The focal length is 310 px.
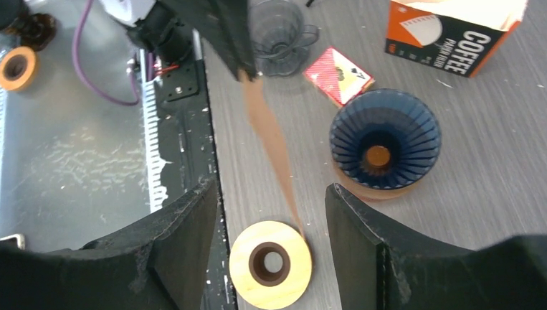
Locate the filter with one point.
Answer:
(270, 141)

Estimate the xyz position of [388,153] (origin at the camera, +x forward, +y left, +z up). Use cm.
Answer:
(34.1, -12.8, 0.2)

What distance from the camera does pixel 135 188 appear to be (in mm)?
548

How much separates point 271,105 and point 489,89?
32.9 centimetres

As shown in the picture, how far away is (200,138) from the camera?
1.777 feet

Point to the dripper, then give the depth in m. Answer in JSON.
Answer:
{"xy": [384, 138], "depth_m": 0.336}

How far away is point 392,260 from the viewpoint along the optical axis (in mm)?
65

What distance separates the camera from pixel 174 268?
0.089 m

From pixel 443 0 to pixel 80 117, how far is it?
65.2 centimetres

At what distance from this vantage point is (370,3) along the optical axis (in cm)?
52.1

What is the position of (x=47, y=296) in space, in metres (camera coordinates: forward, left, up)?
(0.045, 0.033, -0.020)

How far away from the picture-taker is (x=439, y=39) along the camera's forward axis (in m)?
0.397

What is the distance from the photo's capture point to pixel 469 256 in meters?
0.043

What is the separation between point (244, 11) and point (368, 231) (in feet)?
0.335

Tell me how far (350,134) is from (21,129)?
0.691 m

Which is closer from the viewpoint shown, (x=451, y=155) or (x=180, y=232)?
(x=180, y=232)

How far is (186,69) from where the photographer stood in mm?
573

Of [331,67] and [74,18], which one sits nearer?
[331,67]

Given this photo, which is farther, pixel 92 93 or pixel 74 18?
pixel 74 18
